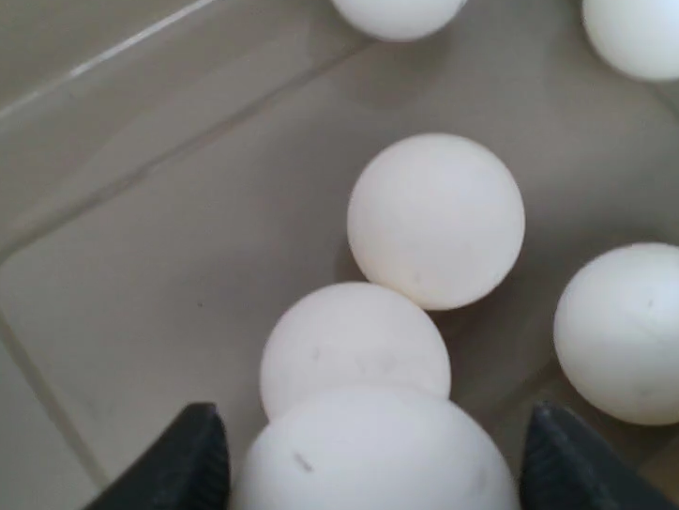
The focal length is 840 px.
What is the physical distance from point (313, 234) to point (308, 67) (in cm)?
4.9

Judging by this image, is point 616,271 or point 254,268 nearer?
point 616,271

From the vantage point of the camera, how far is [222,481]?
4.38 inches

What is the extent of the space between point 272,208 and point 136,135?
0.132ft

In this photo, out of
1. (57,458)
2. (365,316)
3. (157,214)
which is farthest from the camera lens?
(157,214)

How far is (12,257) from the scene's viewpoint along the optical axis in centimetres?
20.6

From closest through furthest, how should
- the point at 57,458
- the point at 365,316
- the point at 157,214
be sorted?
the point at 365,316 → the point at 57,458 → the point at 157,214

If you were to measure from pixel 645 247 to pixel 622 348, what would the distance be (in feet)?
0.084

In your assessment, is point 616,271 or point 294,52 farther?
point 294,52

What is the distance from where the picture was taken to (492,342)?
0.206 metres

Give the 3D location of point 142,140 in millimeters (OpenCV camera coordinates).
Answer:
(-51, -29, 219)

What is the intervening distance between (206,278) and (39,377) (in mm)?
44

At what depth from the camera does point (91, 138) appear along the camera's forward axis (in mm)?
218

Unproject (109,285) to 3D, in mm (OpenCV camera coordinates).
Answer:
(-55, 7, 206)

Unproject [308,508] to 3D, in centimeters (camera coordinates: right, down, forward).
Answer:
(-0.4, 3.0, 10.2)

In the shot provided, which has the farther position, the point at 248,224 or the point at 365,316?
the point at 248,224

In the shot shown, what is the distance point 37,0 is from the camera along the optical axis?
202 millimetres

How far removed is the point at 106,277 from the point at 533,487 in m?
0.129

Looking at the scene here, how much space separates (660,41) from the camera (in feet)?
0.695

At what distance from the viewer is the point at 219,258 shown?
0.209 meters

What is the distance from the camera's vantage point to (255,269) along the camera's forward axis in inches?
8.21

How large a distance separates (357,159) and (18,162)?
0.085 m

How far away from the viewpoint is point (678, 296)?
0.178m
